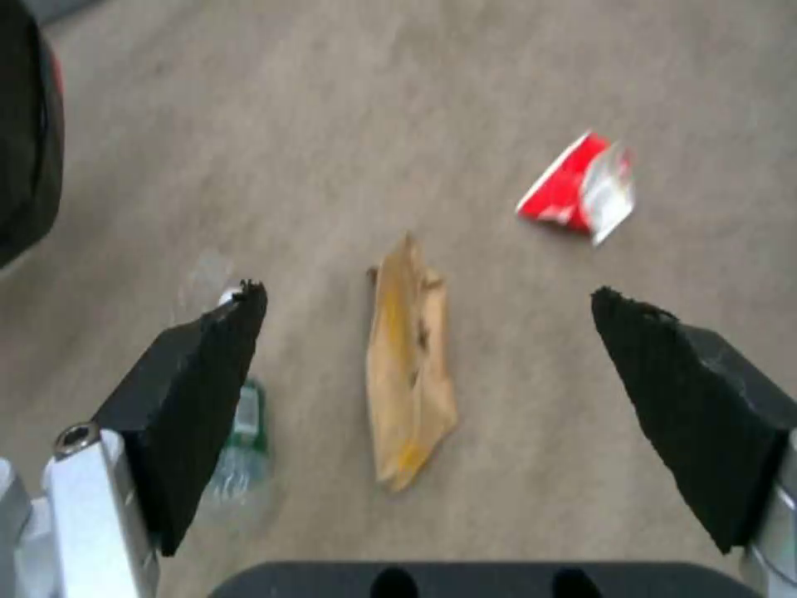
distance from camera to the wrapper seen at (410, 374) - 36.9 cm
the wrapper seen at (410, 374) grasp width - 8.2 cm
estimated depth of the packet seen at (581, 187) - 49.9 cm
